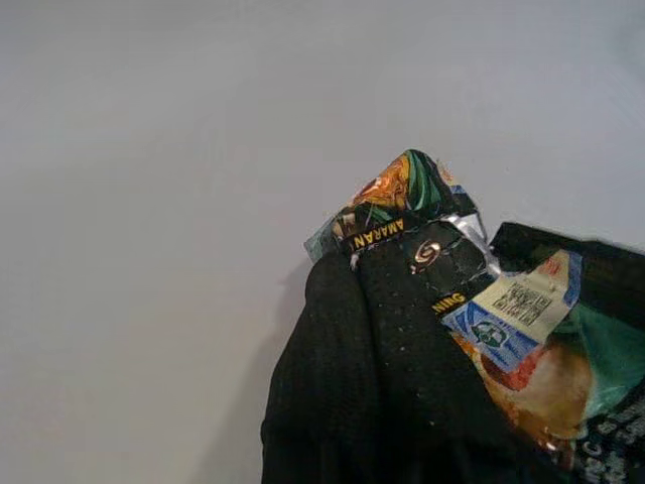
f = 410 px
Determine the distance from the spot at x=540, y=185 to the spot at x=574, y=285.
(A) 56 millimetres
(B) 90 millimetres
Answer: (B) 90 millimetres
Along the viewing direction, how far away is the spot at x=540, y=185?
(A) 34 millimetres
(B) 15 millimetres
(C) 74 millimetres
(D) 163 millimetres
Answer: (D) 163 millimetres
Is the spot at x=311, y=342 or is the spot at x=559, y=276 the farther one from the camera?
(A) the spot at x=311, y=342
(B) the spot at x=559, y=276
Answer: (B) the spot at x=559, y=276
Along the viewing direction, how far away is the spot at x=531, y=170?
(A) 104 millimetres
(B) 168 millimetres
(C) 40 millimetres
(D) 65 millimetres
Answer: (B) 168 millimetres
